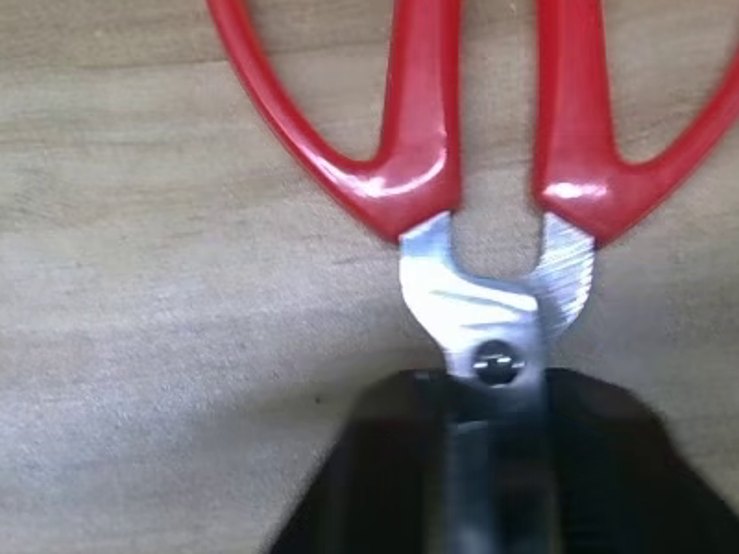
Does this frame include the red-handled scissors? Yes or no? Yes
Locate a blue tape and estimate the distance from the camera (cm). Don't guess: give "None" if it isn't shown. None
